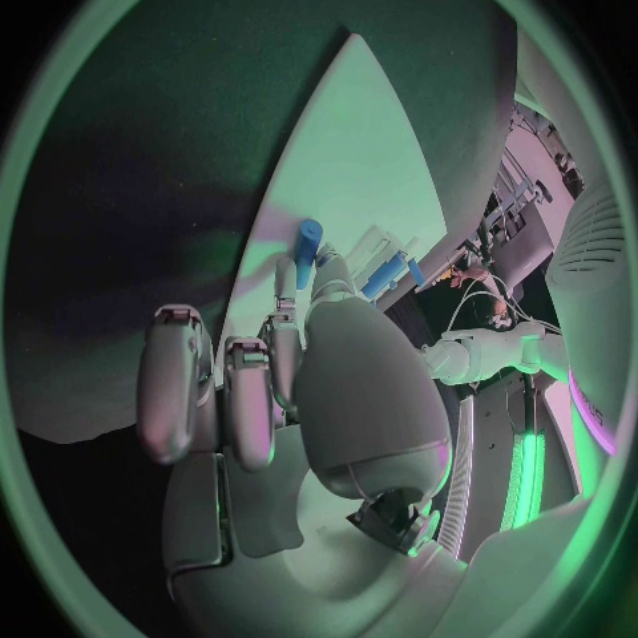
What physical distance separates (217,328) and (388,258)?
185 mm

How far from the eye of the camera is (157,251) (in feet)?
0.22

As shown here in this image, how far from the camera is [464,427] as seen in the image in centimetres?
200.1

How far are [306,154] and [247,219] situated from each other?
0.137 feet

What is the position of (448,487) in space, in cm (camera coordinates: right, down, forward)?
(164.4, 166.2, 143.8)

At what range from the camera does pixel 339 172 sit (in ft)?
0.29

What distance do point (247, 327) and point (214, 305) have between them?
54mm

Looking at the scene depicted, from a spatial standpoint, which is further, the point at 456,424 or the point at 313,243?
the point at 456,424

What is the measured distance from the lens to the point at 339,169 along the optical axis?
0.09 metres

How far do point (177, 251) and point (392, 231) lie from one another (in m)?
0.20

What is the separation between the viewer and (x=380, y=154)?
0.290ft

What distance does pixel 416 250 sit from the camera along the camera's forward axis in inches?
10.34

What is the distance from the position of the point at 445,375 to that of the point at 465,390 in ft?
11.03

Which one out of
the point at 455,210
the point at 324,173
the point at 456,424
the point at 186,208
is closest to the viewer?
the point at 186,208

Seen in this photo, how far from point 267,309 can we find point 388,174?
14.0 cm

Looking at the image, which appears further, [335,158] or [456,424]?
[456,424]

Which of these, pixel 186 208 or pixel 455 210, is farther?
pixel 455 210

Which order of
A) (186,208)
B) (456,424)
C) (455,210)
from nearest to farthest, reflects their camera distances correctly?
1. (186,208)
2. (455,210)
3. (456,424)

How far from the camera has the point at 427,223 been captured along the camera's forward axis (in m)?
0.21

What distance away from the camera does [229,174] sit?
0.210 ft

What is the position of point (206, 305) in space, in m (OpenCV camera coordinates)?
(-0.083, -0.008, 0.122)

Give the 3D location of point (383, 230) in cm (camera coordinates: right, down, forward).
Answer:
(6.6, -6.7, 15.7)

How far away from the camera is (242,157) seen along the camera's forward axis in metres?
0.06
